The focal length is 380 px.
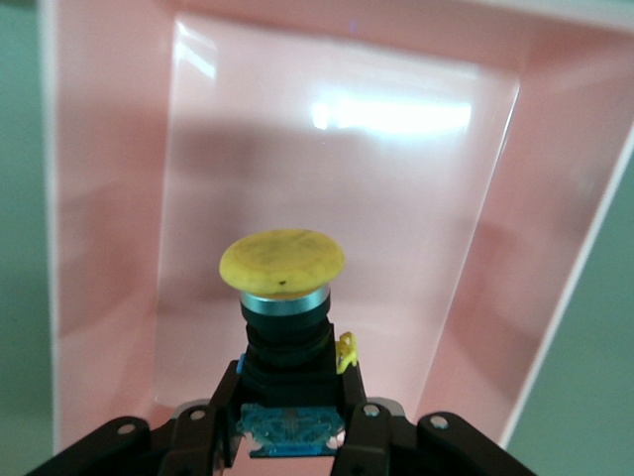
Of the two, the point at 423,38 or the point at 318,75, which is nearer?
the point at 423,38

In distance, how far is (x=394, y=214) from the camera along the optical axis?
0.269 m

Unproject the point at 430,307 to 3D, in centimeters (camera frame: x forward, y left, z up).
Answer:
(28.7, -8.3, -5.1)

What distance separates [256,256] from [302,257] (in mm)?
15

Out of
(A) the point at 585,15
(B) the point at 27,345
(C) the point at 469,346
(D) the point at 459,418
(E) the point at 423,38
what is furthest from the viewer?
(B) the point at 27,345

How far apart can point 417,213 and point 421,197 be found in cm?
1.1

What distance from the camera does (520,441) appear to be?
319mm

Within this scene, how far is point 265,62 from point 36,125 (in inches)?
6.54

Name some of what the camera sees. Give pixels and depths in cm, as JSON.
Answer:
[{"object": "button", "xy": [282, 260], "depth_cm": 11.9}]

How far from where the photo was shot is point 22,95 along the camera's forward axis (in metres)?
0.257

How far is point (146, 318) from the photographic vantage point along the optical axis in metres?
0.293

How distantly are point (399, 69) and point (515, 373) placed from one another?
0.188 m

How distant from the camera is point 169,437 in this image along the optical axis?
0.113 metres

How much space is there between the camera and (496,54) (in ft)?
0.645

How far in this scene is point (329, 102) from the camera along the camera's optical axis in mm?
250

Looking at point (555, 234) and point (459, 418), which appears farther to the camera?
point (555, 234)

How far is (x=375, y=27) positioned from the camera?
195 mm

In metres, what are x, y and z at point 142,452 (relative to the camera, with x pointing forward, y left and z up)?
(0.105, 0.049, -0.059)
